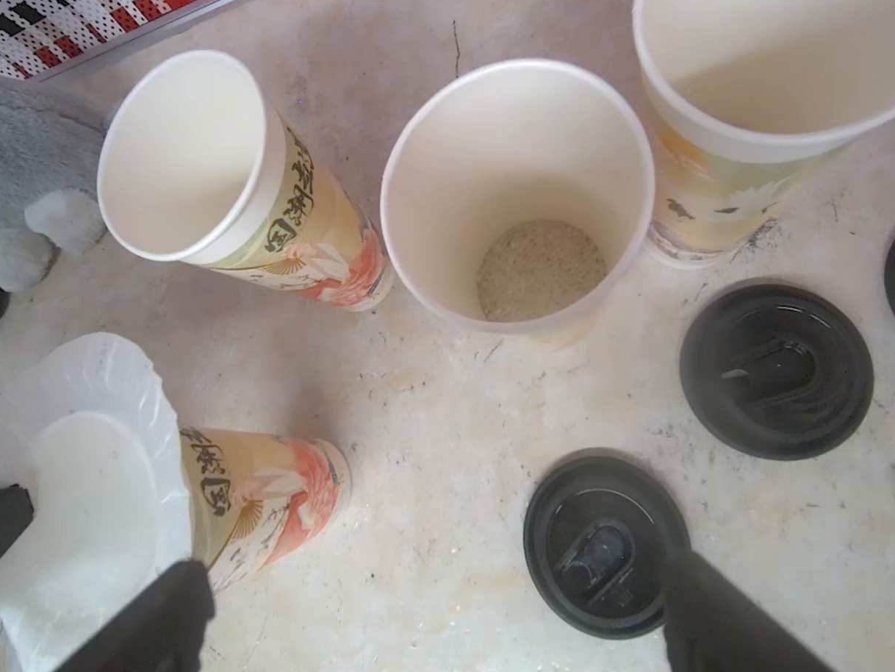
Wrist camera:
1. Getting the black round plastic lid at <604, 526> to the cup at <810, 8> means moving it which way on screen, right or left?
Right.
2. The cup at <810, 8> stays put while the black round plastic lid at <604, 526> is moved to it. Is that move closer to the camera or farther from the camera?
Closer.
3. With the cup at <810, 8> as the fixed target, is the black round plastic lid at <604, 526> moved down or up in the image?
Up.
